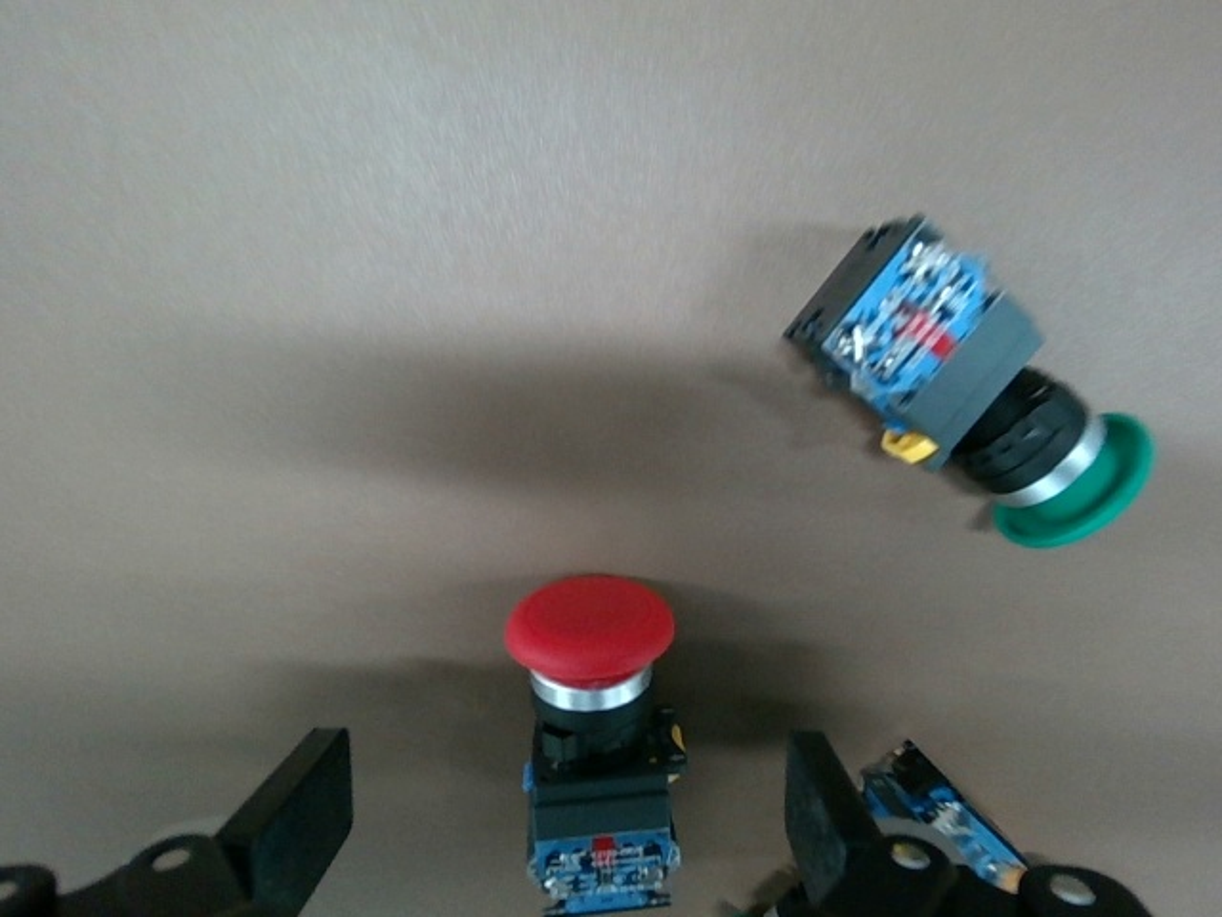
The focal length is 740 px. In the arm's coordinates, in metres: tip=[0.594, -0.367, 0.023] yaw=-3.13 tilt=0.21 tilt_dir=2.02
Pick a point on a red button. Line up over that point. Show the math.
Red button: pixel (598, 736)
Spot straight below the gripper: (569, 733)
Error right in the image ≈ 0.007 m
Error up in the image ≈ -0.002 m
Image right, in the arm's axes = (cos(yaw), sin(yaw)) = (cos(-3.13), sin(-3.13)) = (-1.000, -0.012)
Image up, in the arm's axes = (-sin(yaw), cos(yaw)) = (0.012, -1.000)
Move = error right × image right + error up × image up = 0.007 × (-1.000, -0.012) + (-0.002) × (0.012, -1.000) = (-0.007, 0.002) m
Target = tip + move = (0.594, -0.367) + (-0.007, 0.002) = (0.587, -0.365) m
Distance to move = √((-0.007)² + 0.002²) = 0.007 m
Lined up already (within 0.02 m)? 0.007 < 0.02, so yes
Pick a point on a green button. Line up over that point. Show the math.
Green button: pixel (974, 390)
Spot straight below the gripper: (569, 733)
Error right in the image ≈ 0.090 m
Error up in the image ≈ 0.075 m
Image right, in the arm's axes = (cos(yaw), sin(yaw)) = (cos(-3.13), sin(-3.13)) = (-1.000, -0.012)
Image up, in the arm's axes = (-sin(yaw), cos(yaw)) = (0.012, -1.000)
Move = error right × image right + error up × image up = 0.090 × (-1.000, -0.012) + 0.075 × (0.012, -1.000) = (-0.089, -0.076) m
Target = tip + move = (0.594, -0.367) + (-0.089, -0.076) = (0.505, -0.443) m
Distance to move = √((-0.089)² + (-0.076)²) = 0.117 m
Lined up already (within 0.02 m)? 0.117 ≥ 0.02, so no
